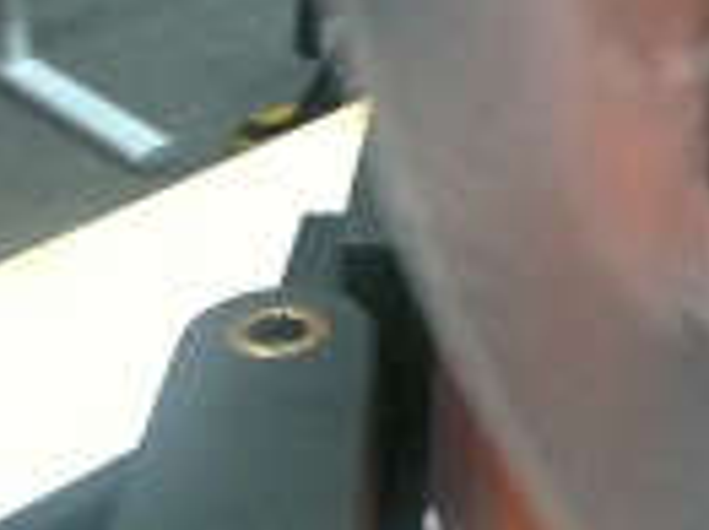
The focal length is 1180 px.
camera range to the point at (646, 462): 0.07 m
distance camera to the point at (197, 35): 2.13 m
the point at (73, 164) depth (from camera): 1.81 m
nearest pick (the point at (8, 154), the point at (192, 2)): The point at (8, 154)
